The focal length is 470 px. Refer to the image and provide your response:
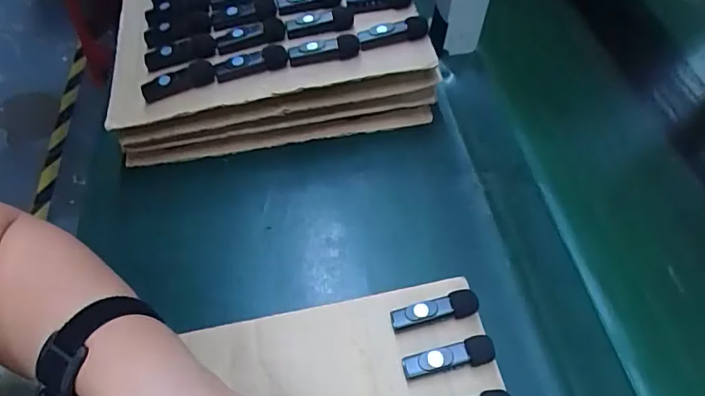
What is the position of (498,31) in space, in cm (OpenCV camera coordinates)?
(25.5, -29.1, 81.8)

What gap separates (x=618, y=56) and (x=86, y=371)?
1.061 metres

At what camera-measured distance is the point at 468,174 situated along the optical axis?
427mm

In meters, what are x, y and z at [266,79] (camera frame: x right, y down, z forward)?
(-0.076, -0.106, 0.418)

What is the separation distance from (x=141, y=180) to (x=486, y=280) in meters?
0.325

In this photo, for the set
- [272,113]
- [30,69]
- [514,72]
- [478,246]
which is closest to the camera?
[478,246]

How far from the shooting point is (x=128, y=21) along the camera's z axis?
0.479 meters

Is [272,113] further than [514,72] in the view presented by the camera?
No

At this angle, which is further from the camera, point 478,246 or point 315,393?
point 478,246

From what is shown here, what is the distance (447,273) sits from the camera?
36.9 cm

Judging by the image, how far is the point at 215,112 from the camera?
1.360 ft

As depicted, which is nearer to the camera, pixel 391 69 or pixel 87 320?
pixel 87 320

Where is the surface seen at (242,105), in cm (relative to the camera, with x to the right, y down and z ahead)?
(-9.7, -8.2, 41.3)

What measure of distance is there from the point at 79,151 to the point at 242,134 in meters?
1.168

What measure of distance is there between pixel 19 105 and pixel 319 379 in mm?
1574

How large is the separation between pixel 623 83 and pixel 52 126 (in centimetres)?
155.5

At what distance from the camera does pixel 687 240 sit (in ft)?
2.534

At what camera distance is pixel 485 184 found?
0.423 m

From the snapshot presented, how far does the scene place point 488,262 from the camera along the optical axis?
377 millimetres

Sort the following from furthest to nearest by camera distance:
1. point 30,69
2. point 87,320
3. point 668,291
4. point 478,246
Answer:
1. point 30,69
2. point 668,291
3. point 478,246
4. point 87,320

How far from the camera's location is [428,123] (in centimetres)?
46.6

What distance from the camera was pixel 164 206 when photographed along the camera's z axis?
0.422m

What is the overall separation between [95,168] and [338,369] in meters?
1.293
